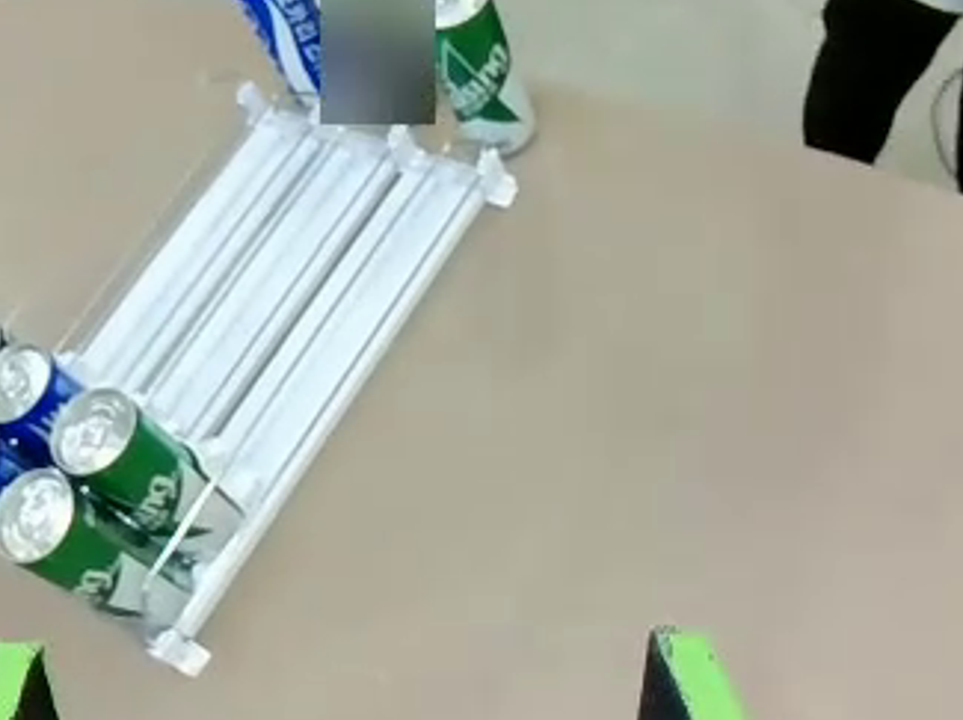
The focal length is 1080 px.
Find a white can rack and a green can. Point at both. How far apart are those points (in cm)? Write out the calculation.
White can rack: pixel (250, 321), depth ≈ 72.9 cm
Green can: pixel (481, 78), depth ≈ 66.9 cm
Offset across the image ≈ 21.6 cm
Depth offset = 72.9 − 66.9 = 6.0 cm
Distance = √(offset across the image² + depth offset²) = √(21.6² + 6.0²) = 22.4 cm
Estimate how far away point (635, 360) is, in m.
0.62
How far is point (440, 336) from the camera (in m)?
0.68
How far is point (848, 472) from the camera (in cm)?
53.9
